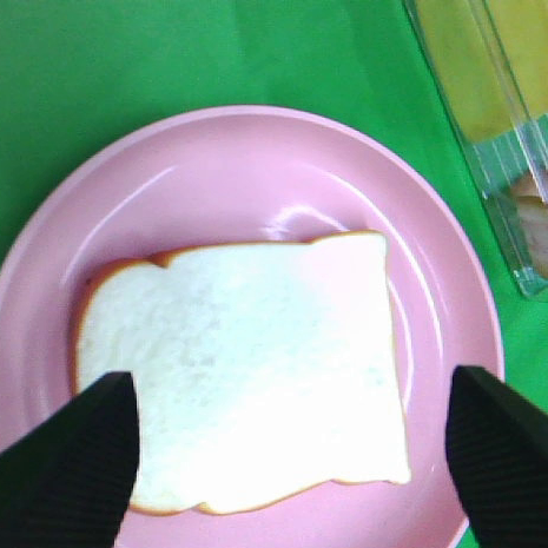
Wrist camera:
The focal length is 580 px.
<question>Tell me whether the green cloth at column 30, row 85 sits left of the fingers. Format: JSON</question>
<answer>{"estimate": true}</answer>
